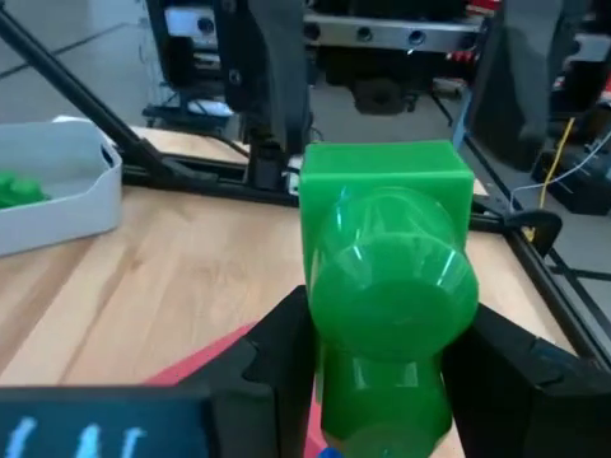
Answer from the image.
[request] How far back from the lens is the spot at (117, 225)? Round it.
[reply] 0.49 metres
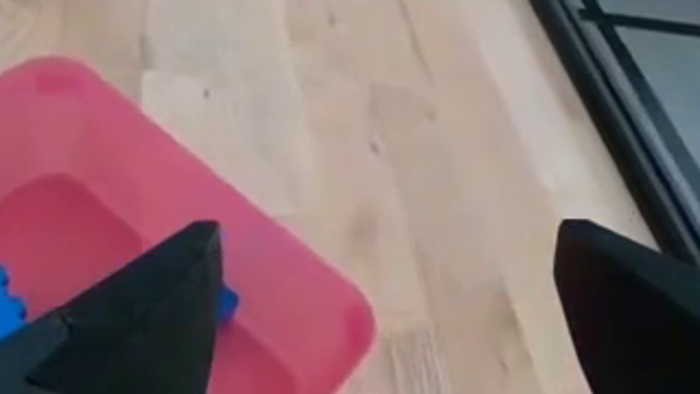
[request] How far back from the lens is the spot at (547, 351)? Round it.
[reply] 0.36 metres
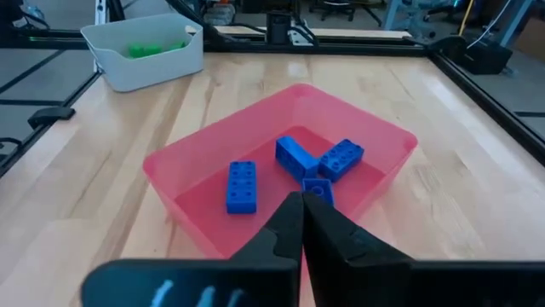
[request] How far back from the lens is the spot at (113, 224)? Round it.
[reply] 0.29 metres
